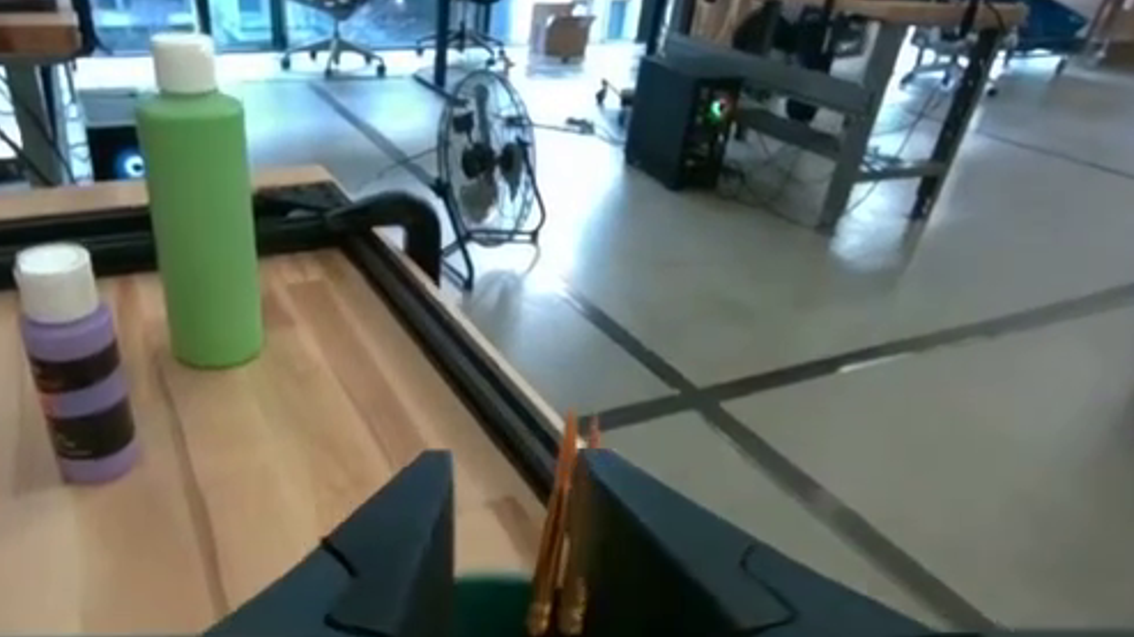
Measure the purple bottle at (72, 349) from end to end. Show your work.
Actual size ≈ 10.2 cm
Edges: (50, 245), (100, 482)
Size in pixels = √((100 − 50)² + (482 − 245)²) = 242 px
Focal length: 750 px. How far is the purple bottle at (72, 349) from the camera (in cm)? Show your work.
Distance from the camera = focal length × actual size / size in pixels = 750 × 10.2 / 242 = 31.6 cm
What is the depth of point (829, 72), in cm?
291.8
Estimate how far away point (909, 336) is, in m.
2.276
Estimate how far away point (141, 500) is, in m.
0.314
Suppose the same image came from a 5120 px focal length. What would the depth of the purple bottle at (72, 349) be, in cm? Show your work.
Distance from the camera = focal length × actual size / size in pixels = 5120 × 10.2 / 242 = 215.8 cm
